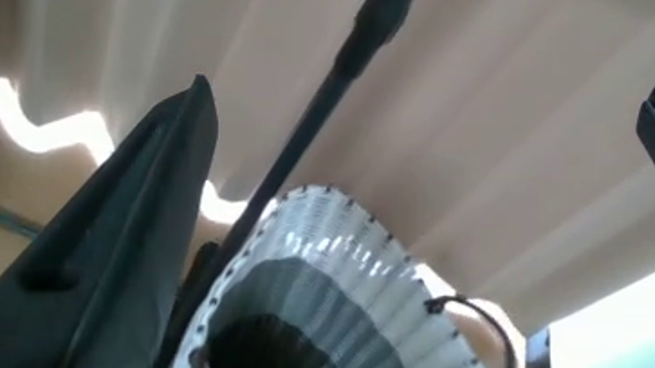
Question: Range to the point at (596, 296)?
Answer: 1.116 m or so.

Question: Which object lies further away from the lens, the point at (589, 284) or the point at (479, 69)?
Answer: The point at (589, 284), I'd say.

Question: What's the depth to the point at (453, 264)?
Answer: Its depth is about 1.268 m.

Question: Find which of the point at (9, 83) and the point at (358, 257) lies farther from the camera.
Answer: It would be the point at (9, 83).

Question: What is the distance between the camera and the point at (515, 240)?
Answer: Maybe 1.138 m.

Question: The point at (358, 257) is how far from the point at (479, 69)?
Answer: Just about 0.339 m.

